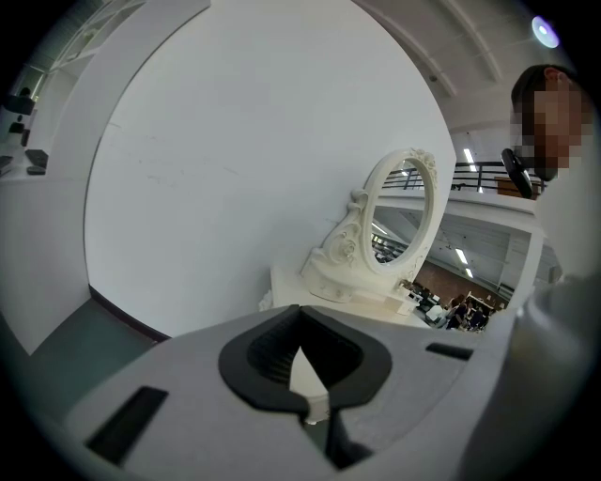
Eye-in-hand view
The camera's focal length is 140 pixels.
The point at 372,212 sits 53 centimeters from the camera.
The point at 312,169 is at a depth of 48 centimeters.
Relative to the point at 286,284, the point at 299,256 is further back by 11 centimeters.
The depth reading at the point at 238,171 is 42 centimeters.
